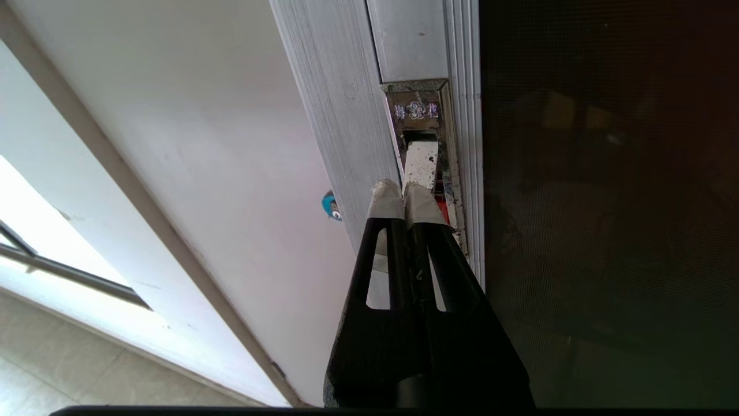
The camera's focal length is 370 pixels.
> So how far is the spot at pixel (129,301) from the metal latch seen at (424,150)?
161.4 cm
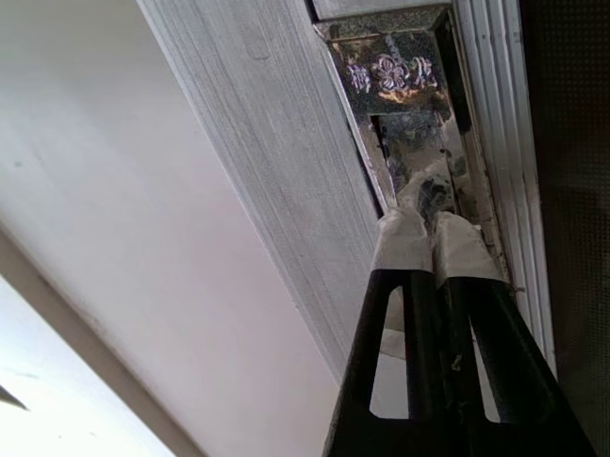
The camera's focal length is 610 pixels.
> So how far is the spot at pixel (290,390) from the recessed chrome latch seen at (400,92)?
71.5 cm
